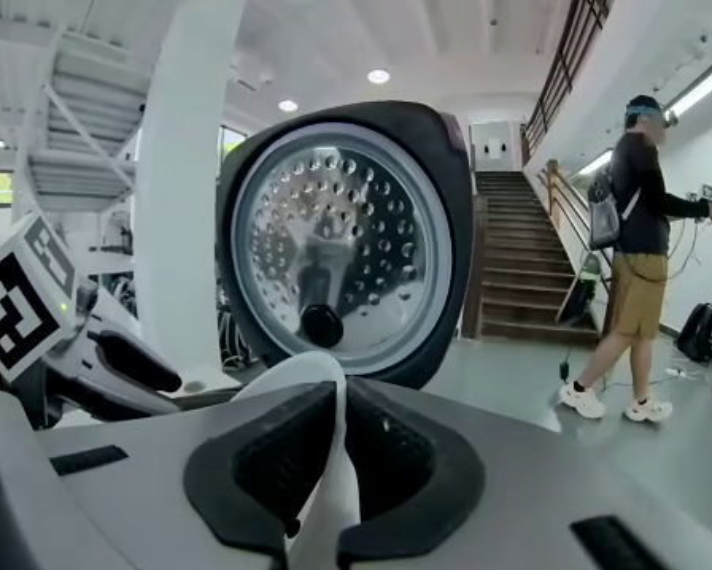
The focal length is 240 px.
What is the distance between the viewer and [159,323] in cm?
67.3

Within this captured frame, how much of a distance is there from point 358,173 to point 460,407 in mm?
170

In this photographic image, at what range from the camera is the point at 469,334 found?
6.911 ft

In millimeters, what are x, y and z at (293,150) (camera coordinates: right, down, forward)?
(-56, -122, 191)

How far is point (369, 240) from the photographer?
192mm

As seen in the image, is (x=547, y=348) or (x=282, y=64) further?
(x=282, y=64)

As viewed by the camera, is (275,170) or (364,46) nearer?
(275,170)

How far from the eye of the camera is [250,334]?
0.872 ft

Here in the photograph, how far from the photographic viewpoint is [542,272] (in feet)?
8.14

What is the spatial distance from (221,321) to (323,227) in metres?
1.44

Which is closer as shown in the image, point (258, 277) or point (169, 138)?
point (258, 277)

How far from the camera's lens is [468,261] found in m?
0.15

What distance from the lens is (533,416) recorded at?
1140 millimetres

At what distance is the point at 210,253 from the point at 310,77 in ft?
20.31

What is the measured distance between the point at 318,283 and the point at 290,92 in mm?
7088

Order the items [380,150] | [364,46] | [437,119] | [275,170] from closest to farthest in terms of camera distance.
[437,119], [380,150], [275,170], [364,46]

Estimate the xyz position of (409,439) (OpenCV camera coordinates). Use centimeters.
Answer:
(1.8, 5.0, 7.1)

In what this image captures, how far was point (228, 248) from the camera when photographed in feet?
0.83

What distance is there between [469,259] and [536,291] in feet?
9.51

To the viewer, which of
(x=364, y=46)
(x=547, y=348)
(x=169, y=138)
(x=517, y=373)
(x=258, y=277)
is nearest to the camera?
(x=258, y=277)

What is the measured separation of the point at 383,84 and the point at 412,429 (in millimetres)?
6879

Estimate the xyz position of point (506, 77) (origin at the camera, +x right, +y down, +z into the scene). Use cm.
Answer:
(341.4, -447.8, 368.4)

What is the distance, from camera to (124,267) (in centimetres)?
70.9
